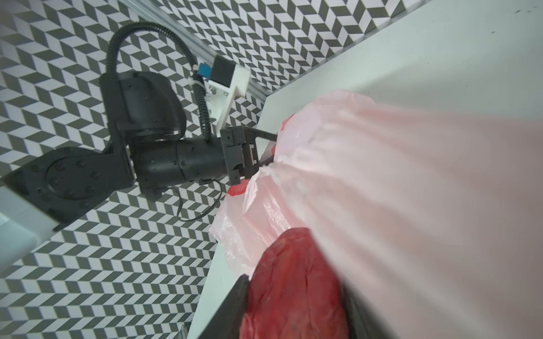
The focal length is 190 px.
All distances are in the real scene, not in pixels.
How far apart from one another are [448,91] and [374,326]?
0.243m

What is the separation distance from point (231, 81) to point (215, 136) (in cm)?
6.7

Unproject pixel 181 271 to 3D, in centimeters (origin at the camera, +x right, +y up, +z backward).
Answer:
(-30.4, -28.1, -57.3)

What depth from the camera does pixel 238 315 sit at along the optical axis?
0.229 feet

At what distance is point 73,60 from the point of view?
420 millimetres

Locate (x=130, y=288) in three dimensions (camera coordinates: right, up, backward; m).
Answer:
(-0.403, -0.288, -0.501)

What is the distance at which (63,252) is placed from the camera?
41.7 cm

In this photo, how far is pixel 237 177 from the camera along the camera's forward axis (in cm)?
22.9

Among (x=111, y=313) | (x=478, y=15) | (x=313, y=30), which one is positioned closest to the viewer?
(x=478, y=15)

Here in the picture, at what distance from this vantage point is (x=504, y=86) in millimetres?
170

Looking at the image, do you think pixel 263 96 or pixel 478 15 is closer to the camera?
pixel 478 15

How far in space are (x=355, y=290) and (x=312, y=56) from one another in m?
0.462

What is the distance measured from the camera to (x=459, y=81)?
199 millimetres

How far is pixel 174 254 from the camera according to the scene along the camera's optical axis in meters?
0.557

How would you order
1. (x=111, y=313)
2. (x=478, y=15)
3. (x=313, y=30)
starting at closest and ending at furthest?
(x=478, y=15) < (x=313, y=30) < (x=111, y=313)

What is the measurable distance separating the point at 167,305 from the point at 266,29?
73.8 cm

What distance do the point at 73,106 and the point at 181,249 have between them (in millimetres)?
419

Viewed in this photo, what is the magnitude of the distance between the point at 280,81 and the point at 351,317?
57.0cm

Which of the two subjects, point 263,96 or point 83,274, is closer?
point 83,274

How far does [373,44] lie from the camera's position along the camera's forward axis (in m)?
0.307

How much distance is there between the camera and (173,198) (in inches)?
21.28

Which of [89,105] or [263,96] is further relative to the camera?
[263,96]

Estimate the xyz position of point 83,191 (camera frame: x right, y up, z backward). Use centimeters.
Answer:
(-19.3, -1.8, -18.3)
